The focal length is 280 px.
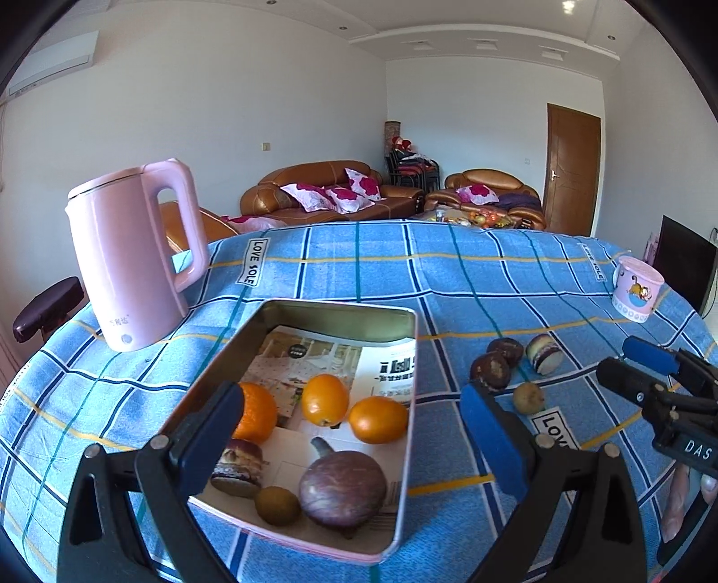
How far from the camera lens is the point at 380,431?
161 mm

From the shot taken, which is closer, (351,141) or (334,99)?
(334,99)

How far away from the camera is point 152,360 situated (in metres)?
0.24

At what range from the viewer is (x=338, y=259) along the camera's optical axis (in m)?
0.39

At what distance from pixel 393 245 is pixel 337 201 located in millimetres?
2152

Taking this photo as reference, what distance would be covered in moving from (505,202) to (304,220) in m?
2.49

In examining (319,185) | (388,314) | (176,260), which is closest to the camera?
(388,314)

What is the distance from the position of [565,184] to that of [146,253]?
14.924 feet

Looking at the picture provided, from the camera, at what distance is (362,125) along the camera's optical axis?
332.7cm

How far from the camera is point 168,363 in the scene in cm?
24.0

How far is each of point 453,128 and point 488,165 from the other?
2.538 feet

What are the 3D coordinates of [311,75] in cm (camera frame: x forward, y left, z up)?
(234.0, 46.6, 272.2)

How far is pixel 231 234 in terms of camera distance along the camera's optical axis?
100.6 cm

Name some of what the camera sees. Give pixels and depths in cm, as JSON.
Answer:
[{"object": "small brown fruit", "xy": [278, 506], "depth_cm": 11.8}, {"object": "pink tin", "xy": [340, 314], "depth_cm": 26.0}, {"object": "round purple fruit", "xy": [343, 486], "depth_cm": 10.8}, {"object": "pink kettle", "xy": [134, 255], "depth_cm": 23.8}]

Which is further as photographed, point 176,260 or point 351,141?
point 351,141

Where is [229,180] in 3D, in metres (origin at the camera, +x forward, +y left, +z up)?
(2.117, 1.095, 1.137)

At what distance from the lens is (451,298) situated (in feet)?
1.07

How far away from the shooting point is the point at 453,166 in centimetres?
359.0
